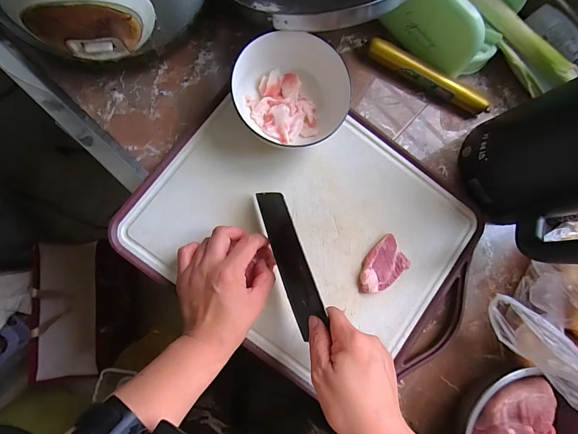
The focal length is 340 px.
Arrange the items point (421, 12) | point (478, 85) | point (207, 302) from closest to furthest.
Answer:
point (207, 302)
point (421, 12)
point (478, 85)

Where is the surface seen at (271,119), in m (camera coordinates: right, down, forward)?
(-0.021, -0.112, 0.386)

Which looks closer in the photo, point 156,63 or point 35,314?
point 156,63

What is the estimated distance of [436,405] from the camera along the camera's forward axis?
1.360 feet

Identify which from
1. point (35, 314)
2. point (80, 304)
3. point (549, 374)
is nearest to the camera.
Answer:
point (549, 374)

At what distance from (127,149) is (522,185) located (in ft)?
1.492

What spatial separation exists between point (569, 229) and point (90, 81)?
0.613 m

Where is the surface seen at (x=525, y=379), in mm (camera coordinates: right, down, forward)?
(265, 181, 376)

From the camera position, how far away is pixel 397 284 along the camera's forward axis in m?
0.401

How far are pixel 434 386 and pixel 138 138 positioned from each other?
47.2cm

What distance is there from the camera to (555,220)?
0.440 metres

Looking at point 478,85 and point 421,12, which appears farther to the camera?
point 478,85

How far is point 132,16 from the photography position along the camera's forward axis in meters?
0.305

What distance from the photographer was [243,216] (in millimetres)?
393

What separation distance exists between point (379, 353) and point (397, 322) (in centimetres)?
11.8

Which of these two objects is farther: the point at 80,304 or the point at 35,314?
the point at 80,304

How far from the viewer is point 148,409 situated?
0.260 meters

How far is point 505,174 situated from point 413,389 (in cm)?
27.8

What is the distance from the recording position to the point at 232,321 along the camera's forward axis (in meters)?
0.315

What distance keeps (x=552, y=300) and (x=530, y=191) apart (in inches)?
4.60

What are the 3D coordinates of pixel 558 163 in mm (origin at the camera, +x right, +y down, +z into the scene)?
(270, -54, 336)

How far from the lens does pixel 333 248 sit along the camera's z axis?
1.319ft

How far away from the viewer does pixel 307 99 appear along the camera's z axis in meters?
0.394
